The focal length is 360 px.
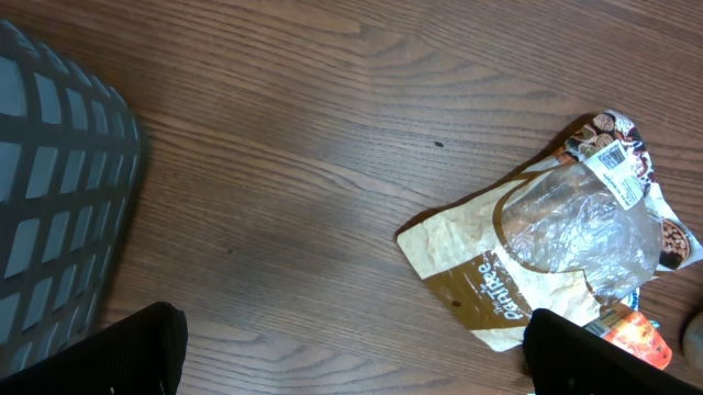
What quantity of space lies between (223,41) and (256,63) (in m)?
0.032

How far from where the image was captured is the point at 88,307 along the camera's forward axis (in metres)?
0.272

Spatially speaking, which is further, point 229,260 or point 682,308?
point 682,308

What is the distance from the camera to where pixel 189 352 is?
1.025 feet

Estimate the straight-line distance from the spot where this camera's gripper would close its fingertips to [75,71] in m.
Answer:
0.212

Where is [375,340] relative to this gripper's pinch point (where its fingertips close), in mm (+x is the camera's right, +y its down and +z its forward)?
(21, 97, 233)

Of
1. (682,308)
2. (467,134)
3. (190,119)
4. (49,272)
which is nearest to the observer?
(49,272)

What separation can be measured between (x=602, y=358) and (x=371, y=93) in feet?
0.898

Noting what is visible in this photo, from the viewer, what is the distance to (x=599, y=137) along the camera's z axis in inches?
11.68

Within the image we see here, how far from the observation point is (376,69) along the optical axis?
12.18 inches

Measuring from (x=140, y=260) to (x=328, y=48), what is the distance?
243mm

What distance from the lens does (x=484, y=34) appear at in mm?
318

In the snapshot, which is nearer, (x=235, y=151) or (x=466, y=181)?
(x=235, y=151)

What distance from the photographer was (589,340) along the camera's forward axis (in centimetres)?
7.4

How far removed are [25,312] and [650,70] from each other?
0.515 m

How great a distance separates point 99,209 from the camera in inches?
9.28

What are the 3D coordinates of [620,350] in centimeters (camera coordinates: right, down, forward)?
(5.3, 3.0, 7.0)

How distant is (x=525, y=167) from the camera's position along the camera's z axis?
0.331 m

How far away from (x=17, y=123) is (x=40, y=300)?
111 mm

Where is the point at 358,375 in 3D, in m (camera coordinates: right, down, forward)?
(0.005, 0.164, 0.329)

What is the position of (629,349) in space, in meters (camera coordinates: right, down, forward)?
(0.225, 0.123, 0.287)

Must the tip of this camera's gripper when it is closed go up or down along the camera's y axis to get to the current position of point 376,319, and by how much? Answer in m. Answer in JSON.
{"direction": "down", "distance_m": 0.077}

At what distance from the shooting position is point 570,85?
329mm

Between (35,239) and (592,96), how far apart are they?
0.431m

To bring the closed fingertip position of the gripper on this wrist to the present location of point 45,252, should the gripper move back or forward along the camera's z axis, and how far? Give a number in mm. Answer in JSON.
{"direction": "forward", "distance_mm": 93}

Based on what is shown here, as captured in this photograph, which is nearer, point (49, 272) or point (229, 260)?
point (49, 272)

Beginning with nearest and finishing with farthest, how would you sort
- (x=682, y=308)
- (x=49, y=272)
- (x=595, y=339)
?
(x=595, y=339), (x=49, y=272), (x=682, y=308)
